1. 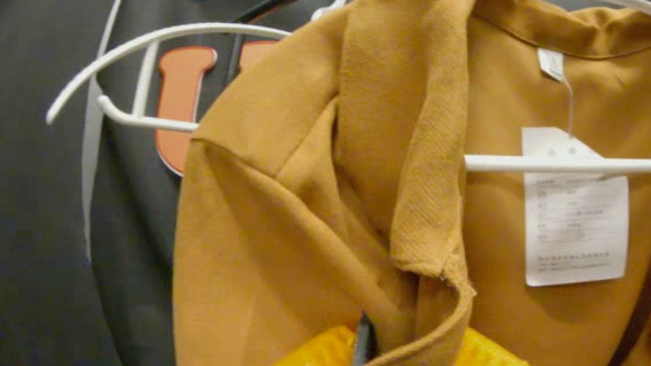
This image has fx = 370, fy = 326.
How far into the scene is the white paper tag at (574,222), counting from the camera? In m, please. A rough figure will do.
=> I'd say 0.14 meters.
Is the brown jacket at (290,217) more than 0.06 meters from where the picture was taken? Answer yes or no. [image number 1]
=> yes
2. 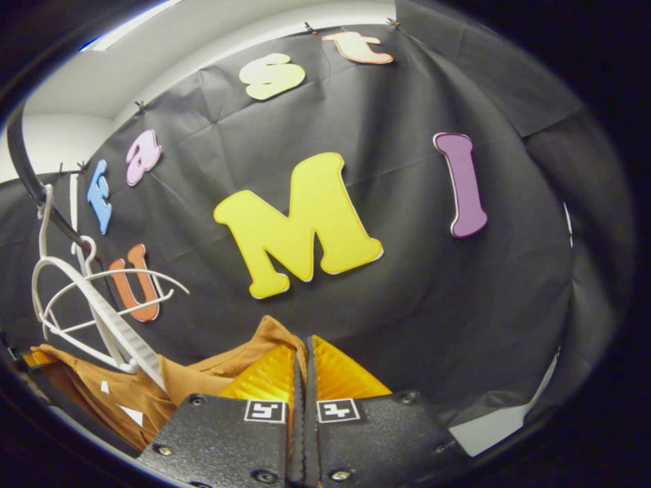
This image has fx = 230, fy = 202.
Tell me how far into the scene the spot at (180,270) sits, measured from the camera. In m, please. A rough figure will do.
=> Depth: 0.58 meters.
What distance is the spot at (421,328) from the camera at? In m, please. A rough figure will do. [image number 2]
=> 0.51 meters or so.
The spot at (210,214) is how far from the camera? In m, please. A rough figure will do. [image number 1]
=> It's about 0.15 meters away.
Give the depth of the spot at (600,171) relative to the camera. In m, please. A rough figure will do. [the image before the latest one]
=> It's about 0.13 meters away.
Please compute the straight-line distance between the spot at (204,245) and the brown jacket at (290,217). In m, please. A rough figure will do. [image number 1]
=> Roughly 0.04 meters.
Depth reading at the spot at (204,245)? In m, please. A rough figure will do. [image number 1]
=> The camera is 0.15 meters from the spot at (204,245).
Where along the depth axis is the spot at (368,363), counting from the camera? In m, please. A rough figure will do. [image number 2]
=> Depth: 0.53 meters.
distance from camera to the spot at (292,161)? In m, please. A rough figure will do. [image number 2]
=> Roughly 0.53 meters.
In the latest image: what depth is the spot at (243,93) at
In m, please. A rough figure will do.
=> 0.55 meters.
